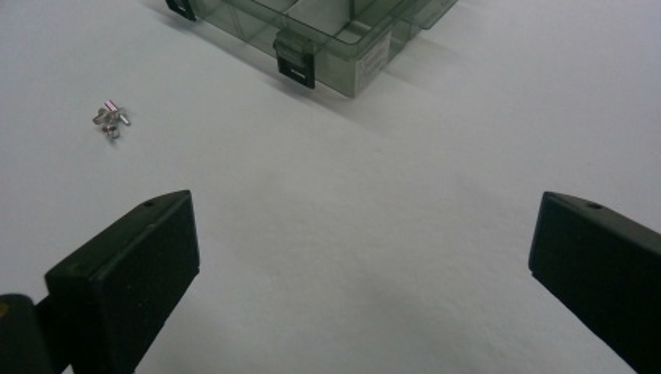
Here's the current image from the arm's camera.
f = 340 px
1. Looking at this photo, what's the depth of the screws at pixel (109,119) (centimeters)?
21.1 cm
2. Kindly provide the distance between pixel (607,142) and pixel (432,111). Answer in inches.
3.8 in
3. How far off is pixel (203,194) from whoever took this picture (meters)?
0.184 m
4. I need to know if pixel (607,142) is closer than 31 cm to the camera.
yes
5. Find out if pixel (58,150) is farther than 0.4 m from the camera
no
